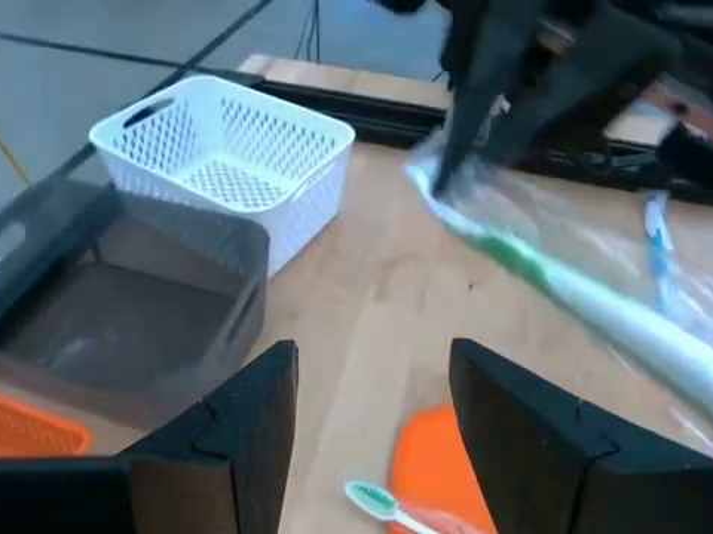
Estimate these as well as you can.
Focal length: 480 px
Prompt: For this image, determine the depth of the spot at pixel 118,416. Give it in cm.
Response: The spot at pixel 118,416 has a depth from the camera of 29.7 cm.

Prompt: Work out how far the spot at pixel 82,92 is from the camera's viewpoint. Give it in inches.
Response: The camera is separated from the spot at pixel 82,92 by 87.7 in.

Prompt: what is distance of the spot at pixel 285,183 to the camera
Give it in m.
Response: The distance from the camera to the spot at pixel 285,183 is 0.488 m.

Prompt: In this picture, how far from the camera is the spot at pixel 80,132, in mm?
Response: From the lens, the spot at pixel 80,132 is about 1996 mm away.

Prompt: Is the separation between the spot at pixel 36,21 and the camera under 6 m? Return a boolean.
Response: true

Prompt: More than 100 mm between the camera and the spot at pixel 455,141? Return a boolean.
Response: true

